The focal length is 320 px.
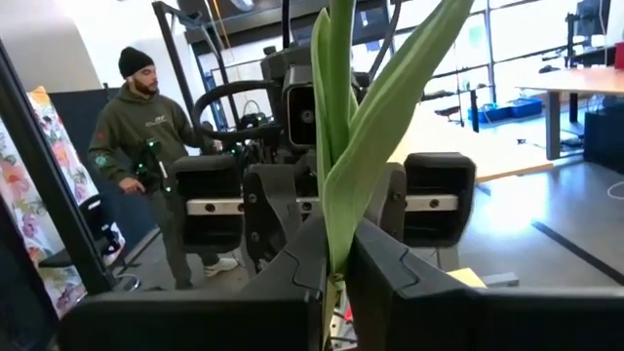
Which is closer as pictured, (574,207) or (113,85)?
(574,207)

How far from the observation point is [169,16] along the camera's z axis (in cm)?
171.7

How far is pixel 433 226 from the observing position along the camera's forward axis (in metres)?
0.204

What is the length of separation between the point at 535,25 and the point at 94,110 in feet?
18.458

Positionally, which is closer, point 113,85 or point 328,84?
point 328,84

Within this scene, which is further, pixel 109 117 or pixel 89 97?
pixel 89 97

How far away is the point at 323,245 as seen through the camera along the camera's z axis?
0.257 ft

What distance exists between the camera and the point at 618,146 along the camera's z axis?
2.621 metres

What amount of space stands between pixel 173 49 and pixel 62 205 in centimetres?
133.8

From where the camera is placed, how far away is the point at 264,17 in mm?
4510

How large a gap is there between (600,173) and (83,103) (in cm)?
480.6

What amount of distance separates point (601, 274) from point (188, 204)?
7.676 feet

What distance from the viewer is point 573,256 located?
1.890 m

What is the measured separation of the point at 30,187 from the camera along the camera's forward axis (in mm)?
2193

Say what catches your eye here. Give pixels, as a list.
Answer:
- tulip stem [335, 175]

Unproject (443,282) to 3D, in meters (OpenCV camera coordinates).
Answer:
(0.026, 0.021, 0.061)

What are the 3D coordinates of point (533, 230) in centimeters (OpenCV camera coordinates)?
(158.8, 41.3, 221.9)

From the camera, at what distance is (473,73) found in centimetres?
450.8
